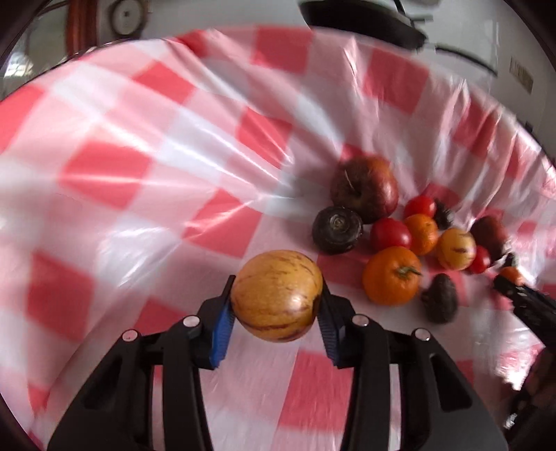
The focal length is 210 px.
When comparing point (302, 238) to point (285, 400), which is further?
point (302, 238)

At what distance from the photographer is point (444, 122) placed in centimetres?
14.4

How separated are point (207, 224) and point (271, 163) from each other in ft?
0.283

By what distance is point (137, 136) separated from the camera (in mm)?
117

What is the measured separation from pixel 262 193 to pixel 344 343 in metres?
0.158

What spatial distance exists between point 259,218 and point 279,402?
5.88 inches

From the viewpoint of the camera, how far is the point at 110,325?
0.108m

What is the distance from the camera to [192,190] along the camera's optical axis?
154 millimetres

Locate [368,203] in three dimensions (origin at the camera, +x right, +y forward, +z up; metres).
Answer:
(0.075, 0.167, 0.021)

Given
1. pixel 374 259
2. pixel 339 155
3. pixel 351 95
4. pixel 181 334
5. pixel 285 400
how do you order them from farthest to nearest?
pixel 339 155, pixel 351 95, pixel 374 259, pixel 285 400, pixel 181 334

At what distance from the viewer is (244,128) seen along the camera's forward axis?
19.0cm

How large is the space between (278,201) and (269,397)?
0.166 metres

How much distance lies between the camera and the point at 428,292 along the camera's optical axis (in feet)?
0.439

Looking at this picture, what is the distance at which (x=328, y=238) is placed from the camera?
0.162 metres

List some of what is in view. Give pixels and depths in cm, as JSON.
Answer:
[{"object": "red apple", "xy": [365, 187], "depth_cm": 16.4}, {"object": "tangerine", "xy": [392, 275], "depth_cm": 12.2}, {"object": "dark purple round fruit", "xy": [337, 228], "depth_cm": 16.3}]

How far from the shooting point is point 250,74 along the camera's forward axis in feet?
0.555

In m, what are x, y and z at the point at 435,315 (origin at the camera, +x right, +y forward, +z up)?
(0.121, 0.121, -0.067)
